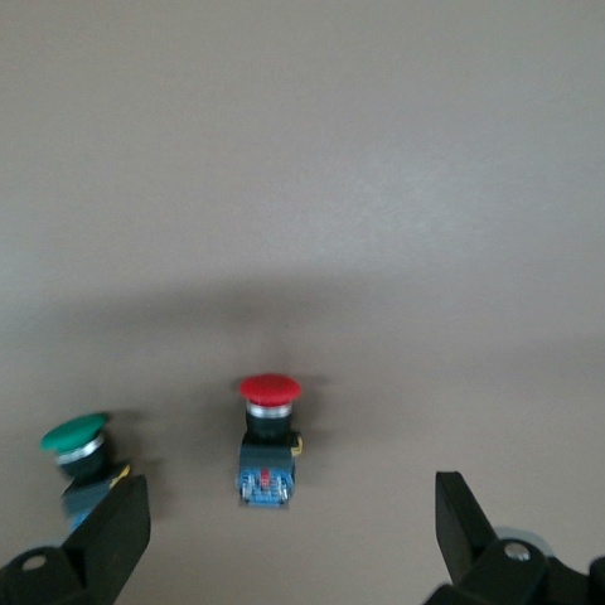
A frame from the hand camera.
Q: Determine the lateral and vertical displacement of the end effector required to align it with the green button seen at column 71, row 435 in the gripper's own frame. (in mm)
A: left by 145; down by 38
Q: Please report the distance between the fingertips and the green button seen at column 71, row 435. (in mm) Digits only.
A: 202
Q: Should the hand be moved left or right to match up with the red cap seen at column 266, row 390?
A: left
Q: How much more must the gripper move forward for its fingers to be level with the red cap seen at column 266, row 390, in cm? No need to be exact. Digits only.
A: 14
